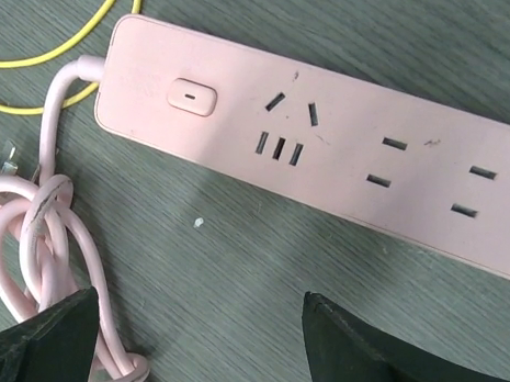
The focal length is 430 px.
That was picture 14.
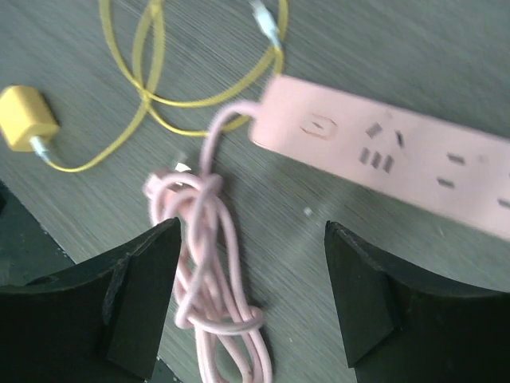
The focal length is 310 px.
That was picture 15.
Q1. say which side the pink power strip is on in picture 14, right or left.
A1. right

